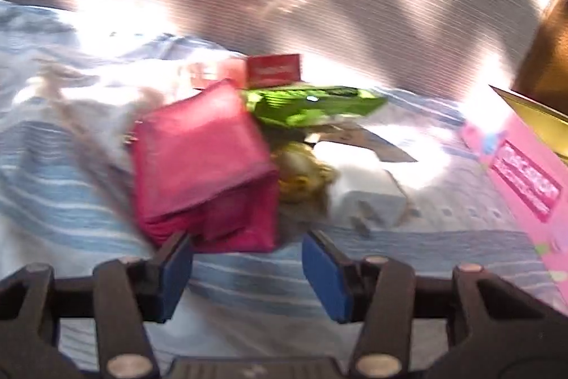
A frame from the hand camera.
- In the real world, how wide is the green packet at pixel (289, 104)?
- 2.6 centimetres.
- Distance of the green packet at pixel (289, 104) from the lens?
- 25.0 centimetres.
